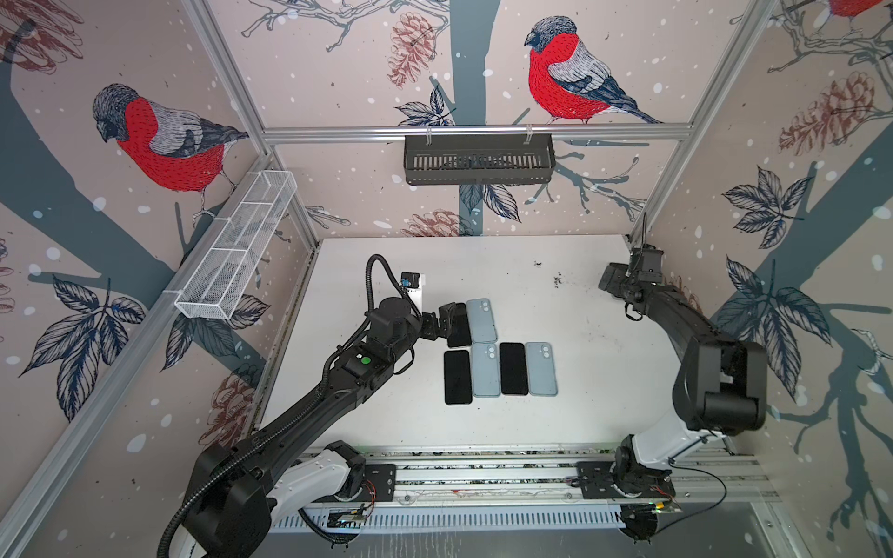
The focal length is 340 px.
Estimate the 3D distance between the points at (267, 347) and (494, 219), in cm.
84.9
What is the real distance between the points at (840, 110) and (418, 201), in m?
0.991
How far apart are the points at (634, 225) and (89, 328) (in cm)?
144.9
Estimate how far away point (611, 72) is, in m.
0.876
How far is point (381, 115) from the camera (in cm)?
95.1
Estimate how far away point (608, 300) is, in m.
1.075
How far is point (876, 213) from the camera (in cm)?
53.3
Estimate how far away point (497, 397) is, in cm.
86.9
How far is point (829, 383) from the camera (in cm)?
60.5
